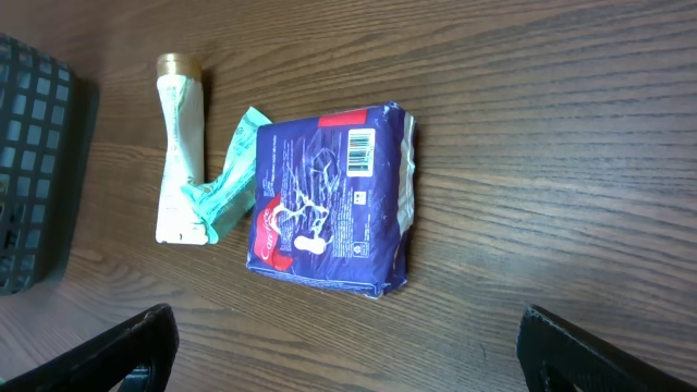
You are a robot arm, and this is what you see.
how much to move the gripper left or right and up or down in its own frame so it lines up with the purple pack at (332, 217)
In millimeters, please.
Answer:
left 9 mm, then down 44 mm
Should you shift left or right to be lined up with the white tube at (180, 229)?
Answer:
left
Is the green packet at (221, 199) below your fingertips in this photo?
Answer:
no
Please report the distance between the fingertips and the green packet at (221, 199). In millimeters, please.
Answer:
266 mm
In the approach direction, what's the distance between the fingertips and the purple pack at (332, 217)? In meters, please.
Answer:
0.143 m
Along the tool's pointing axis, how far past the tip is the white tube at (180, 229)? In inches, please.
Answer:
9.3 in
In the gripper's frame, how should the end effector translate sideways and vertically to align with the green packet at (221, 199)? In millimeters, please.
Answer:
left 118 mm, then down 71 mm
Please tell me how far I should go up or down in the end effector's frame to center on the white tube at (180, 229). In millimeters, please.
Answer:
down 109 mm
